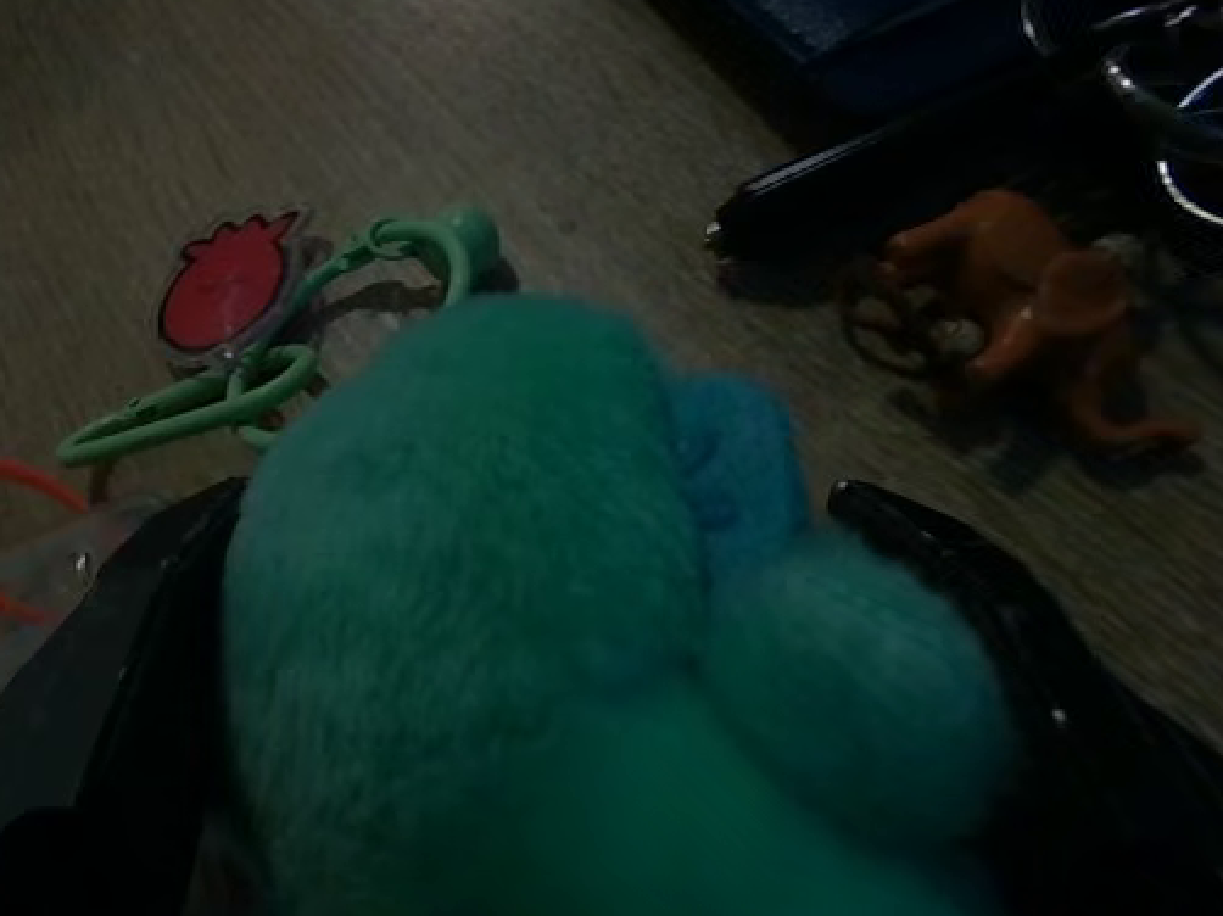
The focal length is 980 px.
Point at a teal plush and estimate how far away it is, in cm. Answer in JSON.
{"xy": [583, 715], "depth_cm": 6.9}
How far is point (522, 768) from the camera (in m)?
0.07
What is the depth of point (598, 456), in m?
0.08
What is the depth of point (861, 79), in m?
0.14
